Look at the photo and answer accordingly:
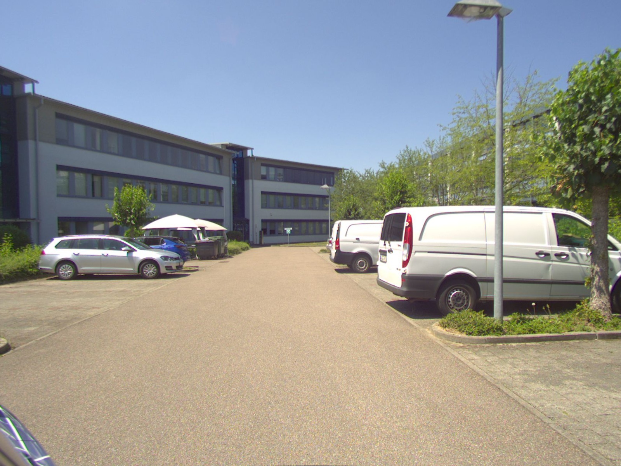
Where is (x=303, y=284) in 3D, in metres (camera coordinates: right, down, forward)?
(-0.21, 1.45, 11.24)

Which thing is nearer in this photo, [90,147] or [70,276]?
[70,276]

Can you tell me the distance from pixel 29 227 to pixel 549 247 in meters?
26.7

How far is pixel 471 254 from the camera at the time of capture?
6389 mm

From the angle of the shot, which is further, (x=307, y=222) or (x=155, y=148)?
(x=307, y=222)

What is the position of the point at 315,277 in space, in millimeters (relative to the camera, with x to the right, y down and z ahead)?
(168, 1459, 13003)

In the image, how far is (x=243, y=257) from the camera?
26619mm

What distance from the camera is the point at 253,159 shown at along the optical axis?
143 feet

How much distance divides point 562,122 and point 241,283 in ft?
29.8

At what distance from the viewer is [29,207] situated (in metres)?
23.3

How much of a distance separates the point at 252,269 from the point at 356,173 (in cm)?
3159

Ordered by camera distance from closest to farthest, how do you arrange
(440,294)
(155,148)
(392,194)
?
(440,294)
(392,194)
(155,148)

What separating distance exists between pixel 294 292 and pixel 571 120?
6.66 metres

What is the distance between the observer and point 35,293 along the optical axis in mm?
10370

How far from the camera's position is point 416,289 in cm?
629

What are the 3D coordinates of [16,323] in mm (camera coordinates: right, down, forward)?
(-5130, 1526, 6858)

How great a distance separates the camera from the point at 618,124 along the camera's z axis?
516 cm

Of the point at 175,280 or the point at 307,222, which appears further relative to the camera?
the point at 307,222

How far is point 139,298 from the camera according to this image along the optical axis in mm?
9491

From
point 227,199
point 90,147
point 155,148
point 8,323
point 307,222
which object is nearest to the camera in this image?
point 8,323

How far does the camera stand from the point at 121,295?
9997 millimetres

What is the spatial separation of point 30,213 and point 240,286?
1907cm

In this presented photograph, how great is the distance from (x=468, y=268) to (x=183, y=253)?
1373 cm
